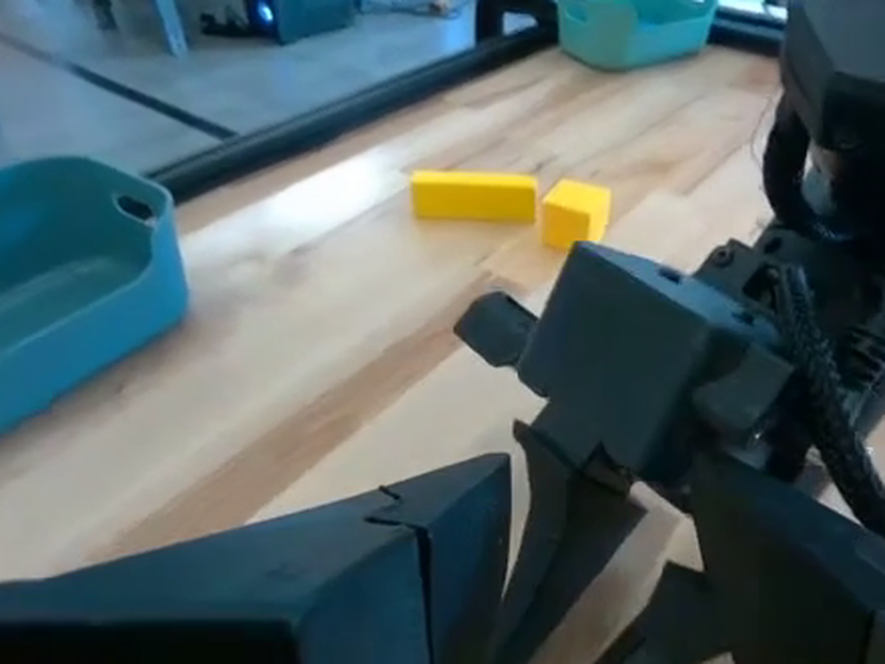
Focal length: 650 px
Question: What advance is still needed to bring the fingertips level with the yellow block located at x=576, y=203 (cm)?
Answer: Ignoring sideways offset, the yellow block located at x=576, y=203 is ahead of the fingertips along the tool axis by 28.2 cm.

